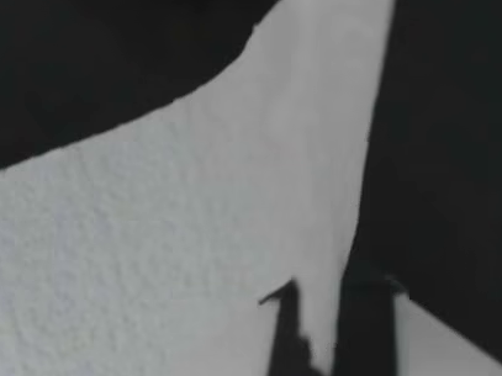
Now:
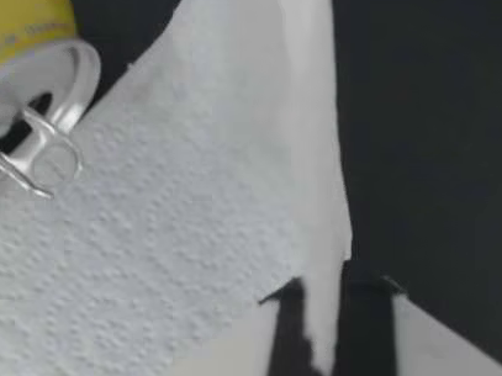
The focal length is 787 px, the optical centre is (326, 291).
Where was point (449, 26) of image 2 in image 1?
out of view
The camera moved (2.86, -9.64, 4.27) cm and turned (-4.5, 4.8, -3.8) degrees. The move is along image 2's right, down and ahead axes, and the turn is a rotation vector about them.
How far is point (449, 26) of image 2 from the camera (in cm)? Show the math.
In image 1: out of view, so can't triangulate
Estimated depth: about 21.8 cm
